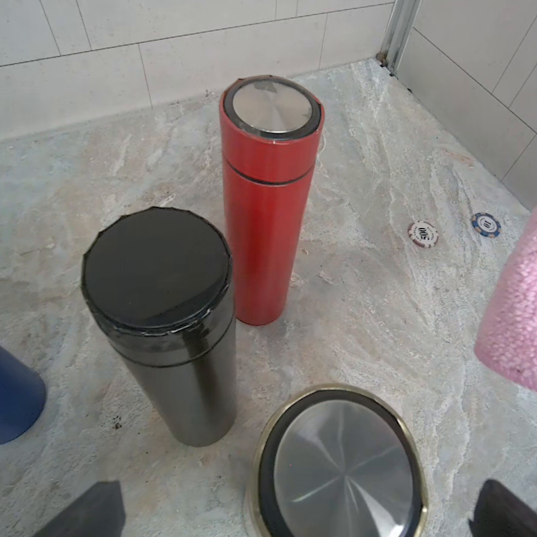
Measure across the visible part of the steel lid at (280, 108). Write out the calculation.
True span ~ 5.9 cm
Edge pixels: (225, 95), (320, 119)
Span in the image = sqrt((320 - 225)**2 + (119 - 95)**2) = 98 px
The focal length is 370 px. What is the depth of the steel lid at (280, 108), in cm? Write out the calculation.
Distance from the camera = focal length * true span / span in the image = 370 * 5.9 / 98 = 22.3 cm
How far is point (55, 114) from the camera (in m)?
0.503
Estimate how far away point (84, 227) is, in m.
0.425
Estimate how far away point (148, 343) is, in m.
0.149
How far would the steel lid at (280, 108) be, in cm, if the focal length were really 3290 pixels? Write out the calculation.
Distance from the camera = focal length * true span / span in the image = 3290 * 5.9 / 98 = 198.1 cm
